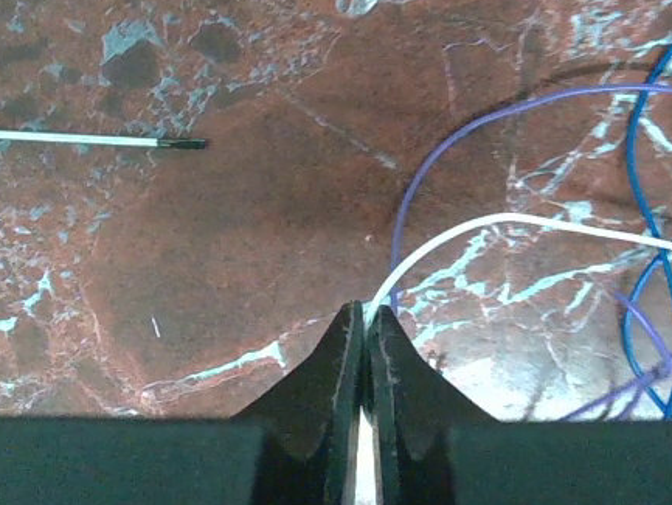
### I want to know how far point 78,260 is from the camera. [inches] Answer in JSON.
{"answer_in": 7.7}

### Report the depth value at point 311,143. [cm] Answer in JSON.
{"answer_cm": 18.0}

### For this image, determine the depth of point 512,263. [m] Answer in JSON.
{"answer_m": 0.182}

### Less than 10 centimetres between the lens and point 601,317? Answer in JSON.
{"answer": false}

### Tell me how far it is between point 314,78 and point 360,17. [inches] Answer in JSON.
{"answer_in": 0.8}

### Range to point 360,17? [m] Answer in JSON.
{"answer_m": 0.170}

